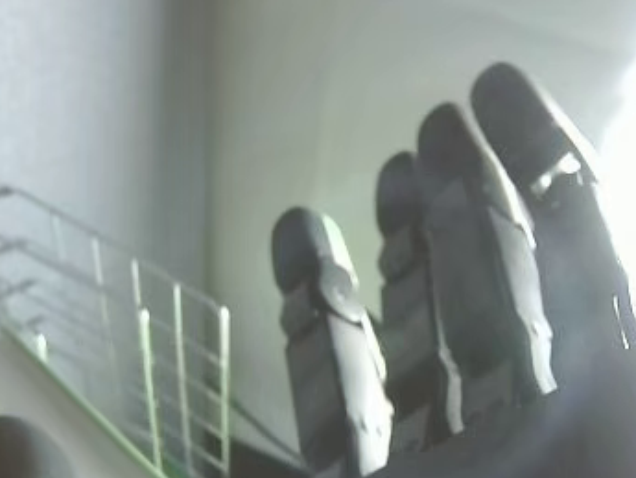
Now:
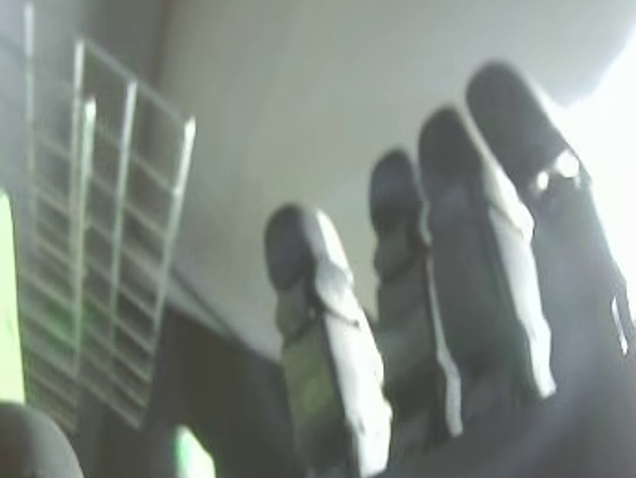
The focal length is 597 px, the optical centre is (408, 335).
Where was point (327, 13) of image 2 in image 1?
[338, 188]
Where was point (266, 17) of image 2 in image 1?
[290, 200]
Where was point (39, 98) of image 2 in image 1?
[112, 303]
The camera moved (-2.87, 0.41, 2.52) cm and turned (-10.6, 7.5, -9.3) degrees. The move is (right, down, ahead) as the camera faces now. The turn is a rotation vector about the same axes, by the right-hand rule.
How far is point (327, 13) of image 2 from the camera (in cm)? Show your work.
In image 1: (338, 188)
Lens distortion: small
With the camera's turn undone = (338, 188) rotated by (10.6, -7.5, 9.3) degrees = (286, 42)
Disparity in x = 286 - 327 = -41 px
Pixels from centre = 286 - 408 = -122 px
Depth = (focal length · move right - pixels from centre · move ahead) / disparity = (597 · (-2.87) - (-122) · 2.52) / (-41) = (-1713.39 - (-307.44)) / (-41) = -1405.95 / (-41) = 34.3 cm
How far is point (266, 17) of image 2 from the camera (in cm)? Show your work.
In image 1: (290, 200)
Lens distortion: small
With the camera's turn undone = (290, 200) rotated by (10.6, -7.5, 9.3) degrees = (231, 44)
Disparity in x = 231 - 266 = -35 px
Pixels from centre = 231 - 408 = -177 px
Depth = (focal length · move right - pixels from centre · move ahead) / disparity = (597 · (-2.87) - (-177) · 2.52) / (-35) = (-1713.39 - (-446.04)) / (-35) = -1267.35 / (-35) = 36.2 cm
